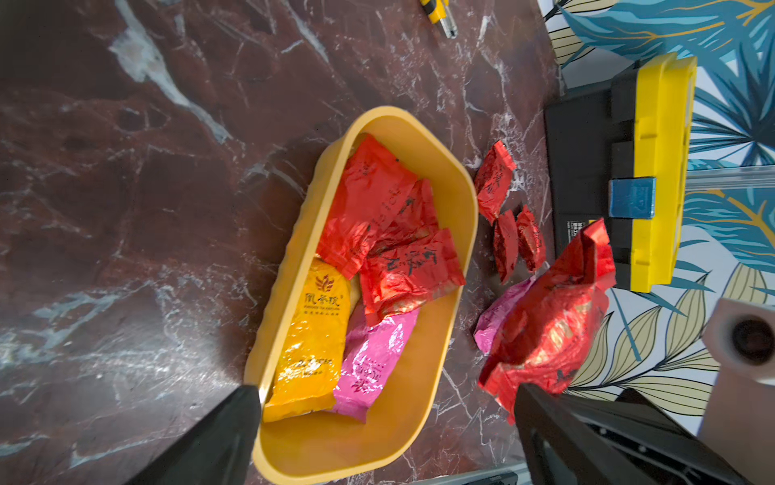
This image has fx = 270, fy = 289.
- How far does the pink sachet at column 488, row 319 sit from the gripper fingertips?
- ~353 mm
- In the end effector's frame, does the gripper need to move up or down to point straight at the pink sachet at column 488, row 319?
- down
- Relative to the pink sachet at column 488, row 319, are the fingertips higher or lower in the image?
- lower
